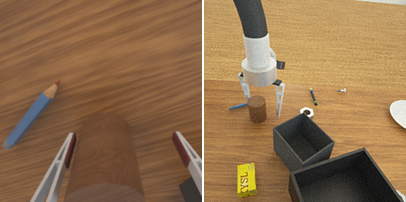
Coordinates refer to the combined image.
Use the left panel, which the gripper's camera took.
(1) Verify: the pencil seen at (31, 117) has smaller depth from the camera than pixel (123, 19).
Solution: No
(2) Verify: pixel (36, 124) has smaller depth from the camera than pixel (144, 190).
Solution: Yes
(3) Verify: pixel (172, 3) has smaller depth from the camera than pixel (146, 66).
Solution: Yes
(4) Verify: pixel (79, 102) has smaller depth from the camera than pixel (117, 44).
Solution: No
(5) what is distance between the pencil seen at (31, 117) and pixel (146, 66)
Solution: 4.0 inches
